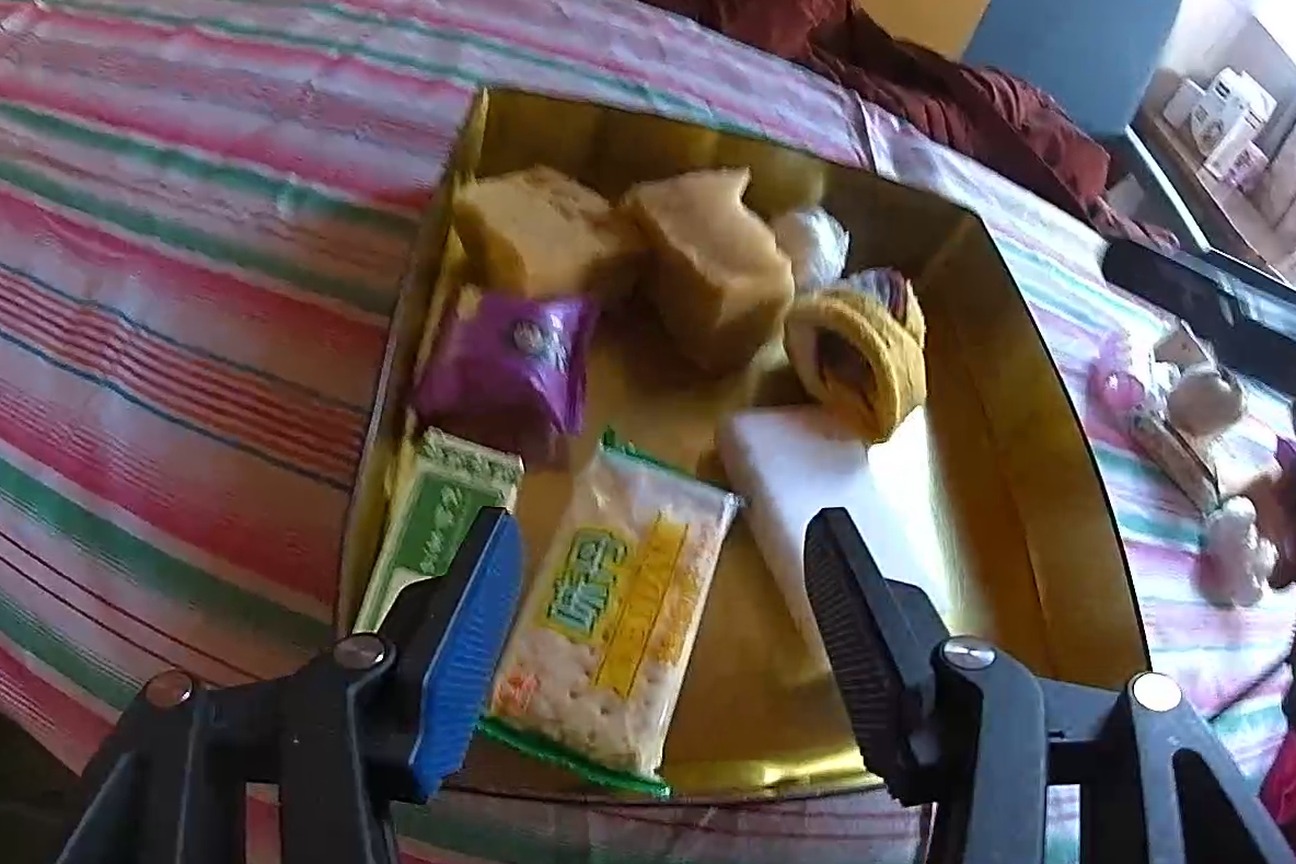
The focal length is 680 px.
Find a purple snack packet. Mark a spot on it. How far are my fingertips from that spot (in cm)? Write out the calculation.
Where the fingertips would meet: at (660, 518), depth: about 13.1 cm
Purple snack packet: at (502, 380), depth: about 21.7 cm
Forward = object depth - fingertip depth = 21.7 - 13.1 = 8.6 cm
Right of the fingertips: about -5.2 cm
Down from the fingertips: about -2.3 cm
Total distance = sqrt(forward^2 + right^2 + down^2) = sqrt(8.6^2 + (-5.2)^2 + (-2.3)^2) = 10.3 cm
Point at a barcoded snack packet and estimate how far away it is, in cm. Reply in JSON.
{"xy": [606, 628], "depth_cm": 17.8}
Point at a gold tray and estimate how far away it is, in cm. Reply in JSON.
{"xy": [995, 464], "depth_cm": 30.1}
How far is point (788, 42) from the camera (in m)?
0.594
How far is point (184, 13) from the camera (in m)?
0.343
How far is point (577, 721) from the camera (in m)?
0.161
